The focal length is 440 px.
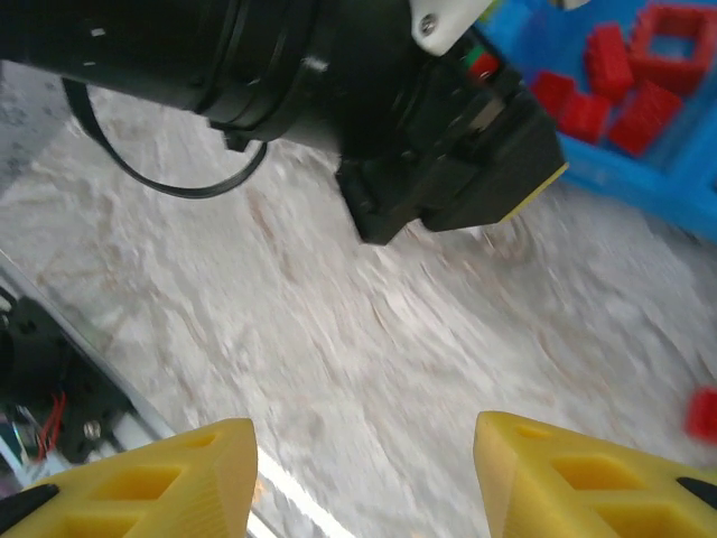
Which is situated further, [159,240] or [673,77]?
[159,240]

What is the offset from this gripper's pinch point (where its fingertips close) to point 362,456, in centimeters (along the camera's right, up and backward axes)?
(0.1, -10.9, -24.3)

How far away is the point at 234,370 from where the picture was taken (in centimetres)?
38.8

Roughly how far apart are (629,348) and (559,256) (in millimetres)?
84

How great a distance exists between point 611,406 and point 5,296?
60.0cm

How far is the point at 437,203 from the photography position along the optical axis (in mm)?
146

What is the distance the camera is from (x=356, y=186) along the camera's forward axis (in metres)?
0.151

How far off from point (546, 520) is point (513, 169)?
0.385 ft

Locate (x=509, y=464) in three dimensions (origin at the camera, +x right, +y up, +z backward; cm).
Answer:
(2.5, -3.3, -7.4)

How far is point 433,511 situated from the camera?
31.1cm

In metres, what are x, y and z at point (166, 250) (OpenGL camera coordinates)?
(-0.201, 0.020, -0.453)

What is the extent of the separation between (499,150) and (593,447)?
0.098 m

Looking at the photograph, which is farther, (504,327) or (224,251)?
(224,251)

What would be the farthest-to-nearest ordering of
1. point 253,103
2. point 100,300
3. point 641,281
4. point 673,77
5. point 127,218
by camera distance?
point 127,218 → point 100,300 → point 673,77 → point 641,281 → point 253,103

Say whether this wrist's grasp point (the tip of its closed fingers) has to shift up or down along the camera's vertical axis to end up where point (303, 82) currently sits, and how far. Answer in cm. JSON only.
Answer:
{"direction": "up", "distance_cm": 8.5}

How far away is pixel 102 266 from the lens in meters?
0.468

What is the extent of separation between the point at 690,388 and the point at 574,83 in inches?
10.05

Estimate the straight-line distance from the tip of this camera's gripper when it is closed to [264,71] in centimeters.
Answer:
9.0

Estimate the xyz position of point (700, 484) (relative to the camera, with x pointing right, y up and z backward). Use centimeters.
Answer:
(4.7, -3.0, -6.0)

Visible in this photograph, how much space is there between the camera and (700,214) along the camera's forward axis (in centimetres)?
28.9

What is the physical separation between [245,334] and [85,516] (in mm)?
347

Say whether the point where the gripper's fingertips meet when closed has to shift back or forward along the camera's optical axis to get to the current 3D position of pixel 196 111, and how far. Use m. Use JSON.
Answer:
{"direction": "forward", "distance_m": 0.025}

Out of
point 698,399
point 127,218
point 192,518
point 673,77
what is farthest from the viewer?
point 127,218

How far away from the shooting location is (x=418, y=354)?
1.156ft

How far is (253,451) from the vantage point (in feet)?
0.302

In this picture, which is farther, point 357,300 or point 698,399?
point 357,300

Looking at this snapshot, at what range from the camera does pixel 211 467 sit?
0.227 feet
